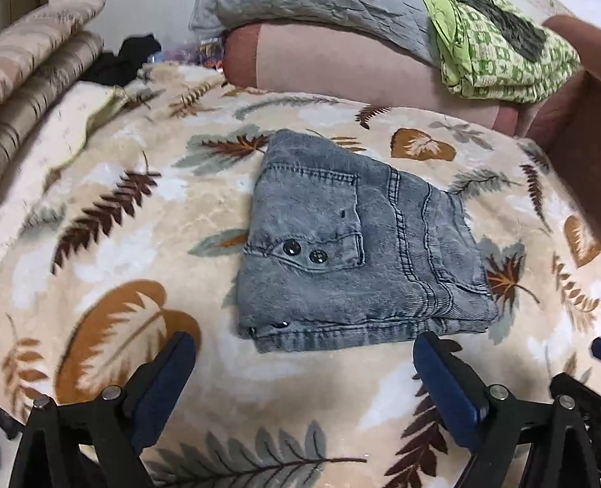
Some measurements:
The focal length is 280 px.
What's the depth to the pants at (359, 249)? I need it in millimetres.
Maybe 218 millimetres.
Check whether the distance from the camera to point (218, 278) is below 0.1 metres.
no
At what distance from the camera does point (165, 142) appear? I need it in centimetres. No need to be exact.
37 centimetres or so.
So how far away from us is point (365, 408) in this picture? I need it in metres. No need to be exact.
It's 0.17 metres away.
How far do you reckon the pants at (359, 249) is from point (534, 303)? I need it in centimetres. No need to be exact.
Best guess: 23 centimetres.
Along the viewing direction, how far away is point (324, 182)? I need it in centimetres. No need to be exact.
Looks like 26 centimetres.
